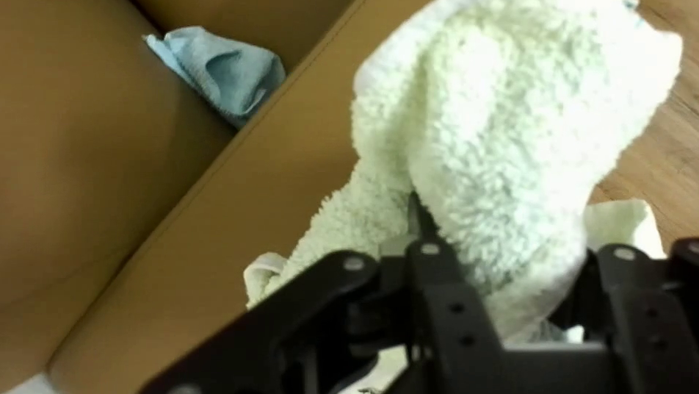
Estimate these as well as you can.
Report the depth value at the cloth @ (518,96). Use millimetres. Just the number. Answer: 126
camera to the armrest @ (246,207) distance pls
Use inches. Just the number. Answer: 14.2
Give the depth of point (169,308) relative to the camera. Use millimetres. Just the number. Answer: 386
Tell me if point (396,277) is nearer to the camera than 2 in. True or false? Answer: False.
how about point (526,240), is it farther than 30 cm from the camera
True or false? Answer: False.
